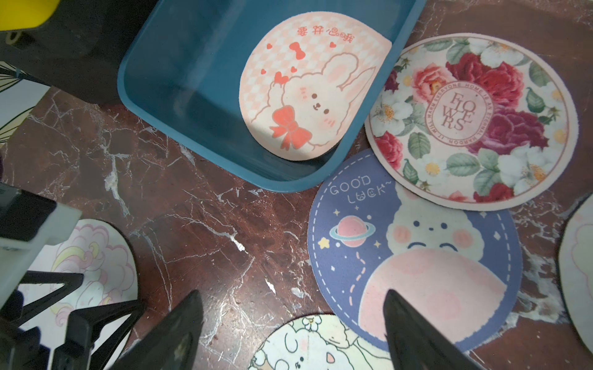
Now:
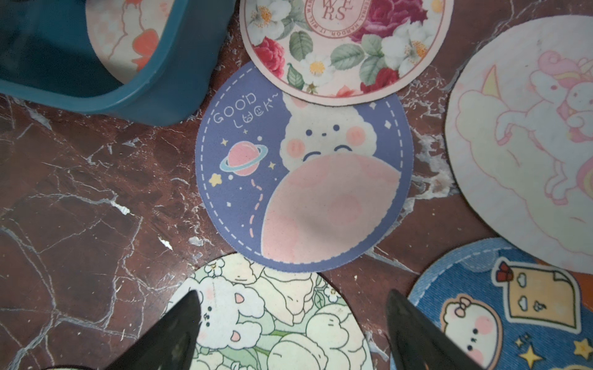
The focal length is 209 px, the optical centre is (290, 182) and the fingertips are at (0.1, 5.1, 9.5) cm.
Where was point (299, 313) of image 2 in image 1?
out of view
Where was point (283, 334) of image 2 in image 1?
out of view
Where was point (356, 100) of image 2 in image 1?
[468, 207]
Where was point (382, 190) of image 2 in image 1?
[484, 297]
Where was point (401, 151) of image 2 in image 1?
[509, 265]
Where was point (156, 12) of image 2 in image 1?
[296, 93]
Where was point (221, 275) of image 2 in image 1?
[316, 331]
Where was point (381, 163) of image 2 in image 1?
[486, 271]
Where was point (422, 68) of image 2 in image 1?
[539, 192]
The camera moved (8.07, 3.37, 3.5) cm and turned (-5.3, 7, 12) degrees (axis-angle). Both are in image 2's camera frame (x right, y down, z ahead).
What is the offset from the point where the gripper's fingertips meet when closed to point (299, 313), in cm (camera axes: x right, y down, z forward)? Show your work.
In image 1: out of view, so can't triangulate
Depth ≈ 16.2 cm
Right of the camera ≈ 0.7 cm
Down from the camera ≈ 9.6 cm
Offset = (right, down, depth) - fingertips = (0.7, 9.6, 16.2) - (0.1, 5.1, 9.5) = (0.6, 4.5, 6.7) cm
Between the fingers? no
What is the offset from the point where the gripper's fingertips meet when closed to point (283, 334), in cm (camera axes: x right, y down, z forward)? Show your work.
In image 1: out of view, so can't triangulate
Depth ≈ 16.1 cm
Right of the camera ≈ -0.6 cm
Down from the camera ≈ 11.0 cm
Offset = (right, down, depth) - fingertips = (-0.6, 11.0, 16.1) - (0.1, 5.1, 9.5) = (-0.7, 5.9, 6.6) cm
Between the fingers? no
